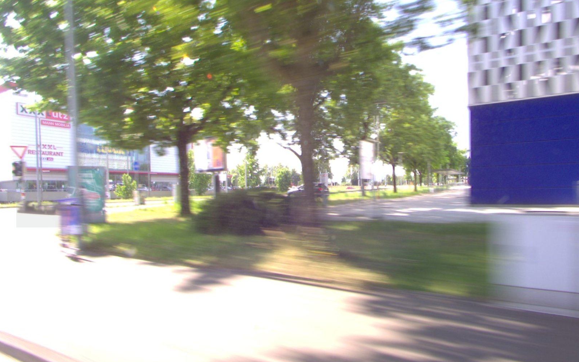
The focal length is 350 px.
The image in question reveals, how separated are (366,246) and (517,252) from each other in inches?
140

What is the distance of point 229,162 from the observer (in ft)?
97.1

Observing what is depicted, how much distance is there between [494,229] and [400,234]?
95.0 inches

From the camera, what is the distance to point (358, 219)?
487 inches

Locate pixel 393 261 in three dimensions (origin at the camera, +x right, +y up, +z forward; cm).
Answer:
(174, -130, 583)

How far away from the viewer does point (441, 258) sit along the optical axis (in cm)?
605

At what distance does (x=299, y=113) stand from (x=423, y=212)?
428 inches

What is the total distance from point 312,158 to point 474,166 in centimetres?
1408

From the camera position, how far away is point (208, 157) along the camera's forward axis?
1200 inches

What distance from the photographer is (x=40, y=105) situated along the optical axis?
16292 millimetres

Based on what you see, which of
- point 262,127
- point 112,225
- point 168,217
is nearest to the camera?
point 112,225

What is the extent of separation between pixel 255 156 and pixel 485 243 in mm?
15523

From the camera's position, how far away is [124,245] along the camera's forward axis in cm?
880

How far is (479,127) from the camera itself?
1706cm

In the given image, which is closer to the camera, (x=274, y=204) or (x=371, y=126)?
(x=274, y=204)

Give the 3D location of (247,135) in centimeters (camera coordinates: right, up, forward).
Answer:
(-268, 279, 2308)

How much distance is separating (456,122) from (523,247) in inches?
2189

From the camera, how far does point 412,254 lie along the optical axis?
21.2 ft

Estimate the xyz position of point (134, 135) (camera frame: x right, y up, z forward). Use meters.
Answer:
(-6.75, 1.89, 15.99)

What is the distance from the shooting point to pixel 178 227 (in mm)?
12501

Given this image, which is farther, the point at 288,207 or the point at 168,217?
the point at 168,217

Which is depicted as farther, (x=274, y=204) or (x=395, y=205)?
(x=395, y=205)

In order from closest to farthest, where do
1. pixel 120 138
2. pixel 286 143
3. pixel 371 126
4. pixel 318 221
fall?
pixel 318 221 → pixel 120 138 → pixel 286 143 → pixel 371 126
